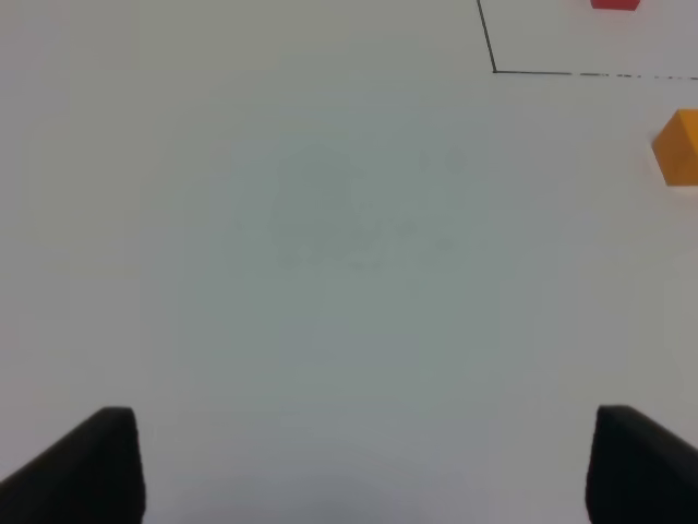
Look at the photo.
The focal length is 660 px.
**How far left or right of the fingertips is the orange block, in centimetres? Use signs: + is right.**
23.3

